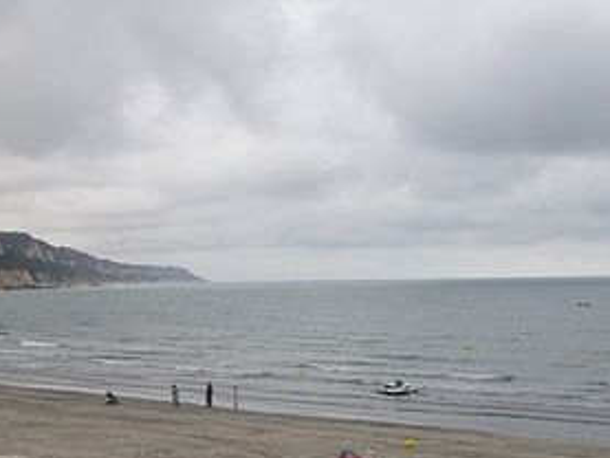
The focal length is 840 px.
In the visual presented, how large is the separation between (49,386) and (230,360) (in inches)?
868

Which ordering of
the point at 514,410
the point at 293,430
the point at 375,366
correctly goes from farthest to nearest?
1. the point at 375,366
2. the point at 514,410
3. the point at 293,430

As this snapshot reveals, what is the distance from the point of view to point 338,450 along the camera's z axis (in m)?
30.1

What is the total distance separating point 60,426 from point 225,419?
7.77 metres

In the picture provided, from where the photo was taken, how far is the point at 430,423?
38.8 meters

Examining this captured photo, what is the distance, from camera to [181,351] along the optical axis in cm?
7801

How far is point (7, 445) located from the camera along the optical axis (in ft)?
90.6

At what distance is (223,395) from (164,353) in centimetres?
2816

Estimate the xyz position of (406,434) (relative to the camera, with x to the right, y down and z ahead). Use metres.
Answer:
(3.94, 8.29, 34.58)

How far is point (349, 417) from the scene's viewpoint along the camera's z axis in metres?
40.4

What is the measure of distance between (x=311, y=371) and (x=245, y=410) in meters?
19.7

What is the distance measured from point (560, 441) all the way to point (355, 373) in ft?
87.0

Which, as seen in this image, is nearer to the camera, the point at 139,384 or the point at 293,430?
the point at 293,430

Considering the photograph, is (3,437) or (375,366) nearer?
(3,437)

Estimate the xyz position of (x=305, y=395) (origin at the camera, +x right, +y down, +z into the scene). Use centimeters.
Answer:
(-9, 967, 4903)

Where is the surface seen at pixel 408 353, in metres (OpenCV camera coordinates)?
(8.63, 10.79, 74.35)

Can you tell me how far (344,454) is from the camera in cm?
2684

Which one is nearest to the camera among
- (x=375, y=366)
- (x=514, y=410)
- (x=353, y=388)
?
(x=514, y=410)

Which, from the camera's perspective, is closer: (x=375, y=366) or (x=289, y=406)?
(x=289, y=406)

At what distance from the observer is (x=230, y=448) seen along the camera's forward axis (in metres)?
30.2

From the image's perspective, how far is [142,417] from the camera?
3745cm

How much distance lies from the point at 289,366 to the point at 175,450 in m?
35.5

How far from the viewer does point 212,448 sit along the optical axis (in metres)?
30.1
